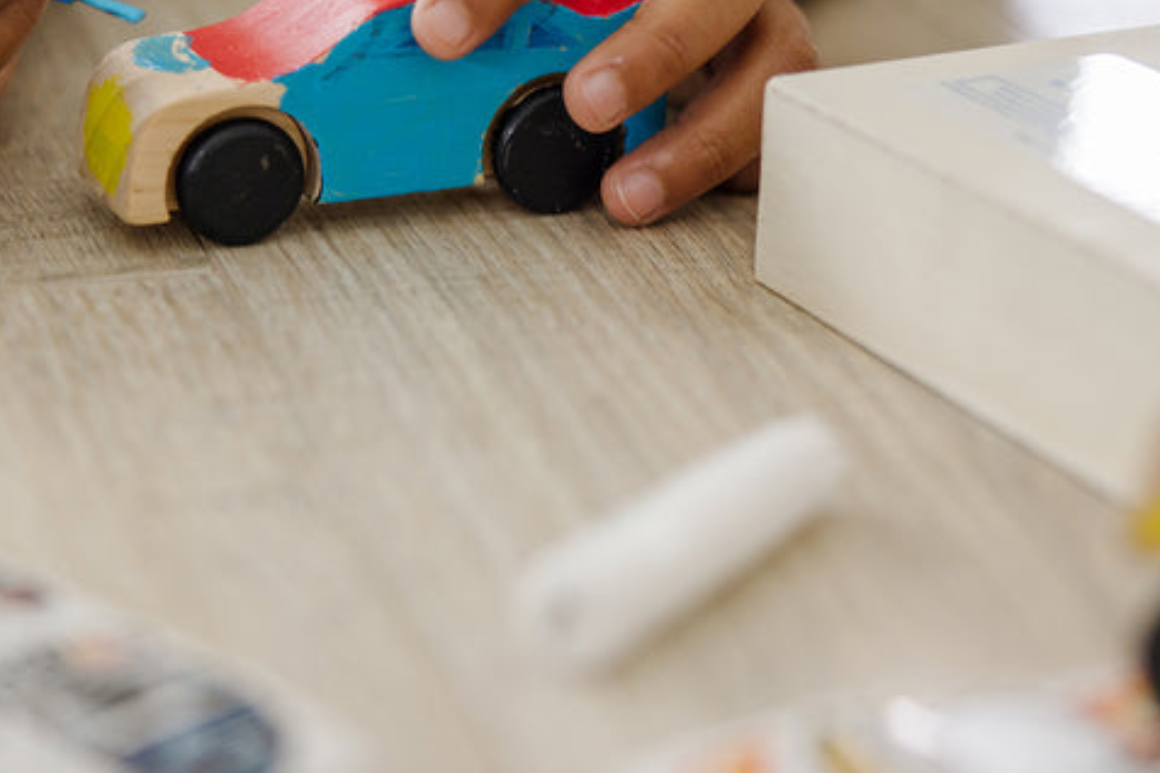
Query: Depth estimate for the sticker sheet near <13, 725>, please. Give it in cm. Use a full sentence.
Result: The camera is separated from the sticker sheet near <13, 725> by 39.1 centimetres.
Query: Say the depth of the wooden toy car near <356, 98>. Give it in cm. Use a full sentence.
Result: From where the picture was taken, the wooden toy car near <356, 98> is about 51.1 centimetres away.
